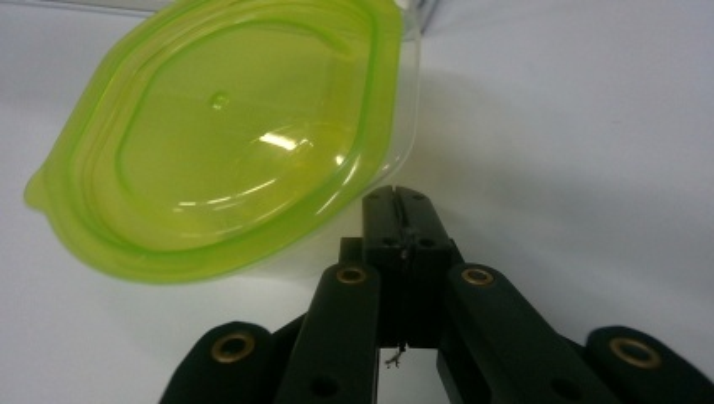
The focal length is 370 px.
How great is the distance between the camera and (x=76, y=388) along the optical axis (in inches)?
5.53

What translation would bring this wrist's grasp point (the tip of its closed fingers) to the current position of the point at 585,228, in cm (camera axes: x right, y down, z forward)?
(6.7, 0.2, 0.8)

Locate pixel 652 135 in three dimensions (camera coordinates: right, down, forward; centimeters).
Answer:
(10.4, -2.3, 12.8)

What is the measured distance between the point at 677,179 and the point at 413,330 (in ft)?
0.35

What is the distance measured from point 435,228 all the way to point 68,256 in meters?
0.18

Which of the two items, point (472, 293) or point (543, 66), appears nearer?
point (472, 293)

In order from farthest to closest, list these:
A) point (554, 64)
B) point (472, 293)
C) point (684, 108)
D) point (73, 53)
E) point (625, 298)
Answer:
point (73, 53)
point (554, 64)
point (684, 108)
point (625, 298)
point (472, 293)

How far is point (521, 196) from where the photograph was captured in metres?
0.13

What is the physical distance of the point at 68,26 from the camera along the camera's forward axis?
10.62 inches

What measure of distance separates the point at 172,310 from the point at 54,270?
0.07 meters

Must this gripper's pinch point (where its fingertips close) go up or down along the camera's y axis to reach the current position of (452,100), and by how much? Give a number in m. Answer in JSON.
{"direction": "up", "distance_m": 0.050}

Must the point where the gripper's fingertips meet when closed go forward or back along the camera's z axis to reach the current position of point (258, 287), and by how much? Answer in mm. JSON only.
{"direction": "forward", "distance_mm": 28}

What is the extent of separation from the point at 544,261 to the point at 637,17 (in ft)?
0.38

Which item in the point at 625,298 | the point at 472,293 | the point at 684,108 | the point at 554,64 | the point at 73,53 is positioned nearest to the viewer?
the point at 472,293

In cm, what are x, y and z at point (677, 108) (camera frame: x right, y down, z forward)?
(11.5, -3.3, 13.0)

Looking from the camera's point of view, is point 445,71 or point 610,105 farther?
point 445,71

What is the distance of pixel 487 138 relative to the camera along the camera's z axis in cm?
14.3

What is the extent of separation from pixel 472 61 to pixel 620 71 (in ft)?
0.18

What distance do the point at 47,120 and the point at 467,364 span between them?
0.27 meters

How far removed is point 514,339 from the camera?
0.06m

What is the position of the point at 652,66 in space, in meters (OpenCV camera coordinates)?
(0.113, -0.052, 0.139)

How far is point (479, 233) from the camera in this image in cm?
12.8

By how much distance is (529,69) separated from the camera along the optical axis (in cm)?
15.2

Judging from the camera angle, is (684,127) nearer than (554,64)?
Yes

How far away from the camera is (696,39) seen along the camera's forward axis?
13.9cm

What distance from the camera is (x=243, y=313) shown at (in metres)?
0.14

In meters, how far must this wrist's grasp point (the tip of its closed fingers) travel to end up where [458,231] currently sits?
0.03
